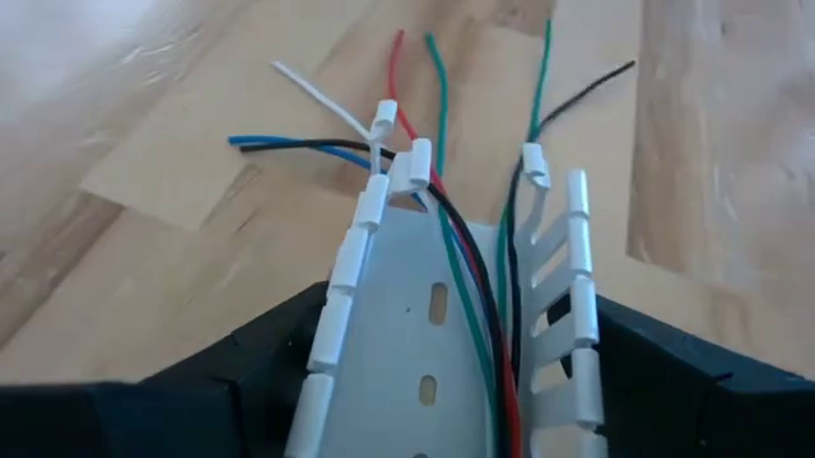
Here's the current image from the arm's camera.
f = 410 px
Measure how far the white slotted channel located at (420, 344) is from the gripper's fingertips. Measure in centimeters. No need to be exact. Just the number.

2

